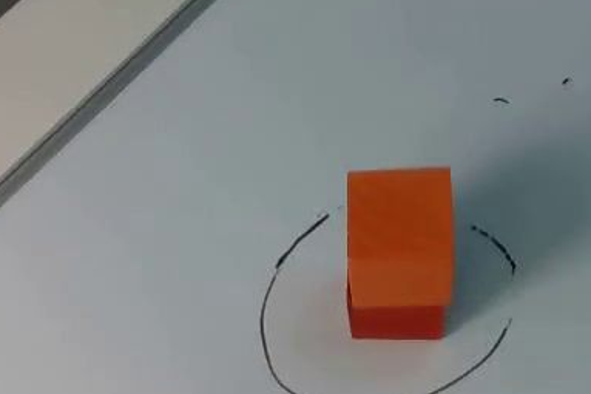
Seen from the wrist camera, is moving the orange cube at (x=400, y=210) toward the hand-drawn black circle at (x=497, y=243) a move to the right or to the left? Right.
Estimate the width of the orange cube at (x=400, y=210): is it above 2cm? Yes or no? Yes.
